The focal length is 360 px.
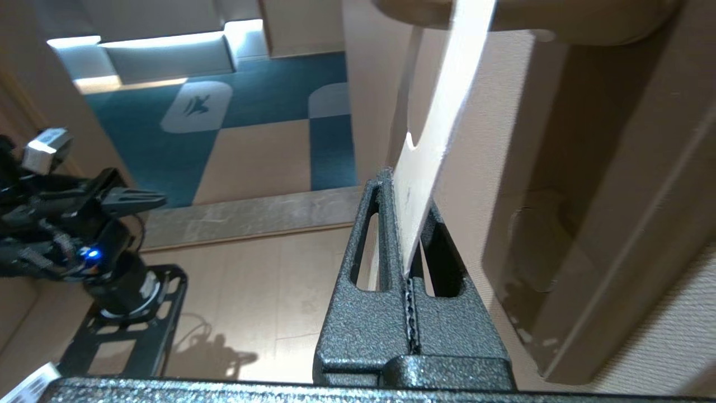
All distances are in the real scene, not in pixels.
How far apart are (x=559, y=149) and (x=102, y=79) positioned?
12.335 feet

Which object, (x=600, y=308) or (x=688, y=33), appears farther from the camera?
(x=600, y=308)

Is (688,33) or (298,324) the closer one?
(688,33)

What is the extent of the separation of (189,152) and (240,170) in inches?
18.46

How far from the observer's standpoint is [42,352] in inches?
44.82

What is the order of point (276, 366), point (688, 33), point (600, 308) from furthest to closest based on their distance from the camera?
point (276, 366), point (600, 308), point (688, 33)

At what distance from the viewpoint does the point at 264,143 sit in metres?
2.095

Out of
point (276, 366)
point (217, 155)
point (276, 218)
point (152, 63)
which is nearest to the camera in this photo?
point (276, 366)

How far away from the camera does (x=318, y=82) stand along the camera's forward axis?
2689 mm

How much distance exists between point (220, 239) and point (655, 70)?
157.4cm

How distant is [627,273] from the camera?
110mm

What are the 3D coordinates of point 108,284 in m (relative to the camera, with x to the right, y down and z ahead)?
(-0.384, 0.124, 0.546)

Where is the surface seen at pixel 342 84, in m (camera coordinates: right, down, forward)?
(-0.124, -0.850, 2.593)

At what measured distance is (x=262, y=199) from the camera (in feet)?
5.467

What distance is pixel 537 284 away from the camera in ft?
0.498

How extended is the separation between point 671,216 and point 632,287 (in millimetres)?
31

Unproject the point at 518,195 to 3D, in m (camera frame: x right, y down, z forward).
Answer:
(0.068, -0.003, 0.155)

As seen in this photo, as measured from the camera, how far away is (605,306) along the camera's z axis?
0.122m

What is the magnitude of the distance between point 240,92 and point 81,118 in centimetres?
159.1

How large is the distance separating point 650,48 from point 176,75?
138.87 inches

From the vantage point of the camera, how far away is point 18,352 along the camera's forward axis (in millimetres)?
1155

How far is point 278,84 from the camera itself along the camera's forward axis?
9.072 feet
